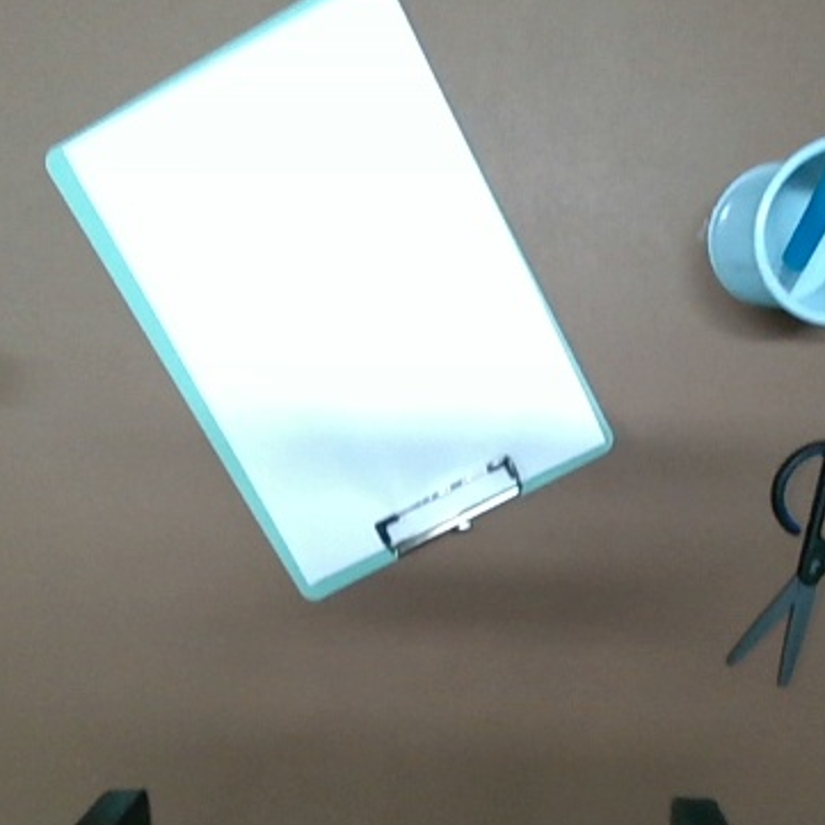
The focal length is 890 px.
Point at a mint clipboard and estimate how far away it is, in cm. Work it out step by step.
Pixel: (291, 213)
Endpoints: (208, 56), (462, 529)
Size in the image = √((462 − 208)² + (529 − 56)²) = 537 px
Real size ≈ 31.1 cm
Depth = focal length × real size / size in the image = 890 × 31.1 / 537 = 51.5 cm
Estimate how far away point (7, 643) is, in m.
0.578
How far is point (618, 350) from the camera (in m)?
0.535
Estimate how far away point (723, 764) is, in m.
0.596
